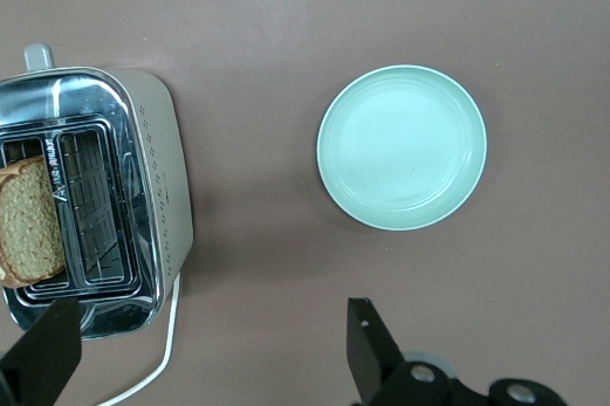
Q1. Someone directly in front of the camera, looking back at it, wants to face the toaster. Should they turn right or left?
A1. right

Q2. Would swinging the camera right bring the toaster closer to the middle of the image?
A2. no

